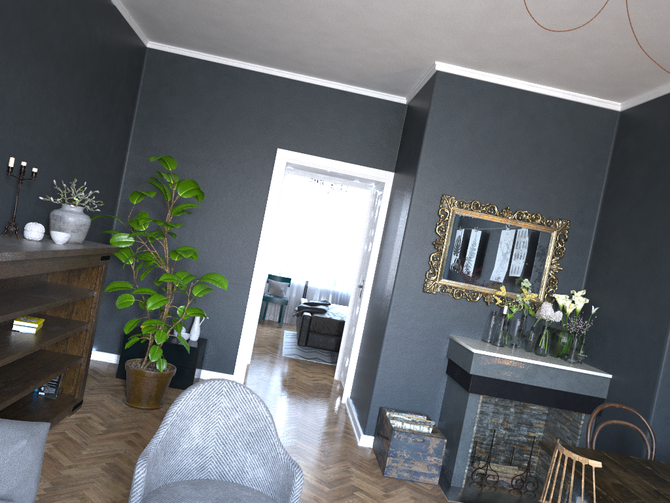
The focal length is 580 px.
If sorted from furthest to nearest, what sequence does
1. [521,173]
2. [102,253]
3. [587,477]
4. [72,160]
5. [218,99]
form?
[218,99], [521,173], [72,160], [102,253], [587,477]

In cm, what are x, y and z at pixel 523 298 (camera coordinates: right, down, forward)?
(145, 29, 447)

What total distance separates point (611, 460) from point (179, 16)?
13.8ft

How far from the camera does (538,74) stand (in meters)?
4.26

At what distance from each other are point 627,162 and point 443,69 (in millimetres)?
1543

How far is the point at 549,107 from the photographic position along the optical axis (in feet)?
14.9

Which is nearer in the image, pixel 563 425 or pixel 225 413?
pixel 225 413

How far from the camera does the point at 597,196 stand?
4.58 meters

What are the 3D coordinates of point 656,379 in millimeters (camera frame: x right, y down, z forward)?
(1963, 724, 3541)

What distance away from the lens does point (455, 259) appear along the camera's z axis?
177 inches

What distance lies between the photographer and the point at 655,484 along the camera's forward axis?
2523 millimetres

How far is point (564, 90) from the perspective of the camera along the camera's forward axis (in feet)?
14.8

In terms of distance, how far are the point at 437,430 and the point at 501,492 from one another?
1.98 feet

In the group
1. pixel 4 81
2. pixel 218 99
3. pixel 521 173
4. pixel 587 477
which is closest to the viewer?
pixel 587 477

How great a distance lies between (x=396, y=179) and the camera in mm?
5379

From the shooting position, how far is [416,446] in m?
3.94

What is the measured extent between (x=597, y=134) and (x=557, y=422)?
2249 millimetres

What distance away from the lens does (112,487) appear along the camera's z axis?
3052 mm

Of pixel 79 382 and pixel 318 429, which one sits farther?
pixel 318 429

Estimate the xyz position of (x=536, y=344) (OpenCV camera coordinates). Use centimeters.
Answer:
(149, 62, 428)

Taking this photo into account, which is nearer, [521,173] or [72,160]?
[72,160]

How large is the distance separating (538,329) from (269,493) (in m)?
2.91

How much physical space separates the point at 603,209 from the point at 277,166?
9.34 ft
